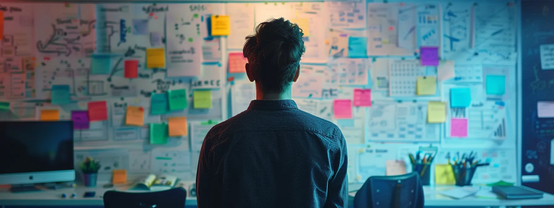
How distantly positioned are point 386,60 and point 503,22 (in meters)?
0.91

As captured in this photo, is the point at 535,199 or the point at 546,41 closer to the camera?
the point at 535,199

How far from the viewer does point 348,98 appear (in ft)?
8.39

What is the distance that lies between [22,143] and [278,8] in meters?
1.91

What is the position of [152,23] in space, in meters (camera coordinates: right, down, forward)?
(-0.90, -0.58, 2.53)

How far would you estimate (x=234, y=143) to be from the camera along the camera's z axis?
950 mm

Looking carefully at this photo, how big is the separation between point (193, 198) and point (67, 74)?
130 cm

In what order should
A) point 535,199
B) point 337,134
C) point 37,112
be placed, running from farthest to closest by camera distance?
1. point 37,112
2. point 535,199
3. point 337,134

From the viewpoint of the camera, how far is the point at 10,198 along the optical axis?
219cm

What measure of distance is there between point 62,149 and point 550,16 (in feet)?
11.5

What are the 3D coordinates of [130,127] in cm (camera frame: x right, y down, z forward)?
(-107, 17, 255)

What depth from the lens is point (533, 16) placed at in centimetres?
255

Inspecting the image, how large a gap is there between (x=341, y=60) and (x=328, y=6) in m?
0.40

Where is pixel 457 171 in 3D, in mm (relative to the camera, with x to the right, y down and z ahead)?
(1274, 472, 2469)

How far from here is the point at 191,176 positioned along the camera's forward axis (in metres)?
2.56

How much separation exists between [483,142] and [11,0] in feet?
11.7

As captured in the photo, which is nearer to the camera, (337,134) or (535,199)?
(337,134)

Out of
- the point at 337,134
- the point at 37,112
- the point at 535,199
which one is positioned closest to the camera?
the point at 337,134

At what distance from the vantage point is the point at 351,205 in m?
2.42

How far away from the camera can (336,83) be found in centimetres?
255

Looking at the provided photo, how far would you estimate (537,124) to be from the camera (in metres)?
2.54

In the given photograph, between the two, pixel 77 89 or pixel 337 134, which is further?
pixel 77 89

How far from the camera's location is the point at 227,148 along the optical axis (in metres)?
0.96
